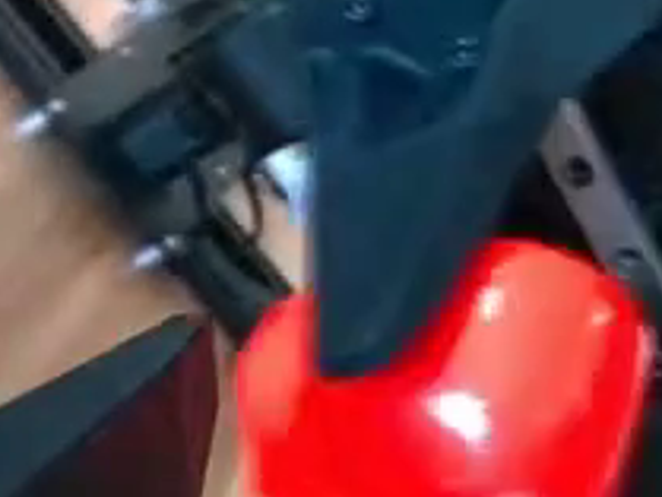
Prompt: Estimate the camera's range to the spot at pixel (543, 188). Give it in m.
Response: 0.194

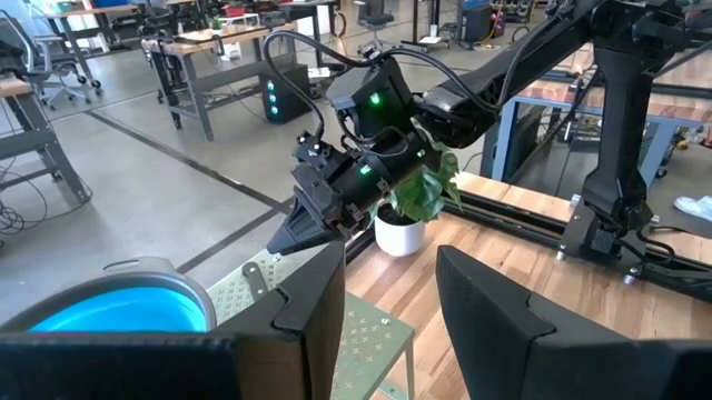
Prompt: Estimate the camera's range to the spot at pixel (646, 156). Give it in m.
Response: 1.427

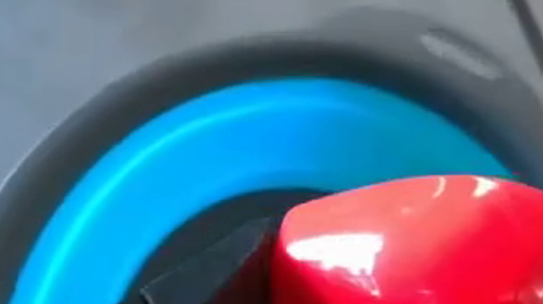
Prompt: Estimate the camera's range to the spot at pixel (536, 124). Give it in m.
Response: 0.203

